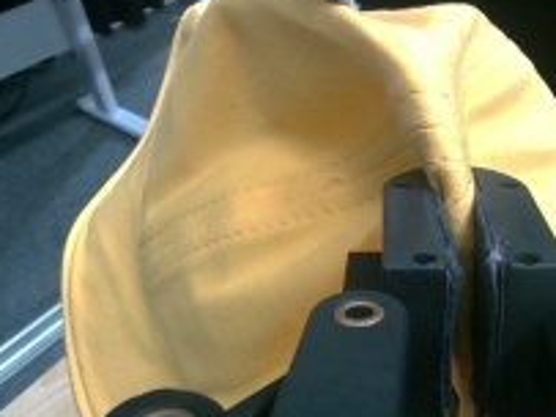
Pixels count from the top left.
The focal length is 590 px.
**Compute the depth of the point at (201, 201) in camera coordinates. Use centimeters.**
The camera is 16.1 centimeters from the point at (201, 201).

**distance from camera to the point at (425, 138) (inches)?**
3.9 inches from the camera.

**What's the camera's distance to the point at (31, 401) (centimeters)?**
Around 49.9 centimeters.

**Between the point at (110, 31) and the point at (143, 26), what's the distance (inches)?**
Roughly 5.5 inches.

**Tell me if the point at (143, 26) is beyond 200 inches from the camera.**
No

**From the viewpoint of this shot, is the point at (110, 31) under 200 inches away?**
Yes

